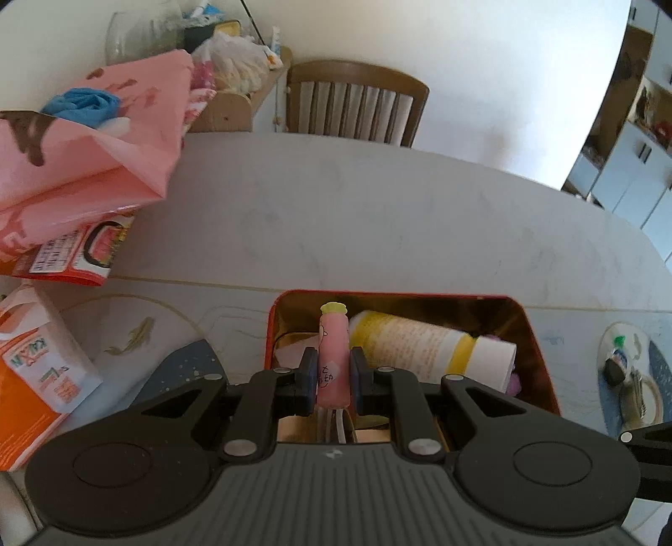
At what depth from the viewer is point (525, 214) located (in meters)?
0.41

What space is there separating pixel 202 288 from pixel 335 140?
1.074 feet

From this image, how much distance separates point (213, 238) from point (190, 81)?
20.0 centimetres

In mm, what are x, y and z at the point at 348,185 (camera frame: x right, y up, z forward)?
(19, 119, 384)

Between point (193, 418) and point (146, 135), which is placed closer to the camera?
point (193, 418)

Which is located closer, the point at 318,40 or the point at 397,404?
the point at 397,404

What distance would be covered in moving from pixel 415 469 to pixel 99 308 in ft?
0.96

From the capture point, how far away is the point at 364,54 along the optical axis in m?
0.84

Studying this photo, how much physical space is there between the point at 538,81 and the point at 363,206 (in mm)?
1110

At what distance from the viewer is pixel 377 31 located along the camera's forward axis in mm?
774

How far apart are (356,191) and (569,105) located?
1234 millimetres

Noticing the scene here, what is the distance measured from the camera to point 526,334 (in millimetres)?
195

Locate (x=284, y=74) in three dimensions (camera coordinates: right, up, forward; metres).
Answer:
(-0.141, 0.599, 0.771)

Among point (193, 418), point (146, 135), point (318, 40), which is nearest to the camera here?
point (193, 418)

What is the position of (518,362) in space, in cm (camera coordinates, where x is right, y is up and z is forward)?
(13.9, -6.2, 19.9)

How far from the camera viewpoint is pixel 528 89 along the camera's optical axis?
2.827 feet

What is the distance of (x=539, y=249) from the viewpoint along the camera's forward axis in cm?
36.1

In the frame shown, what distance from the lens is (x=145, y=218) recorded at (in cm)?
31.0

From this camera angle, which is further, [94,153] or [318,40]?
[318,40]

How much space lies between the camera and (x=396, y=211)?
0.36m

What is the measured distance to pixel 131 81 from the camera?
0.28 m

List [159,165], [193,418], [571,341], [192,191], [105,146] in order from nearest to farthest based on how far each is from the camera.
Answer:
[193,418], [105,146], [159,165], [571,341], [192,191]
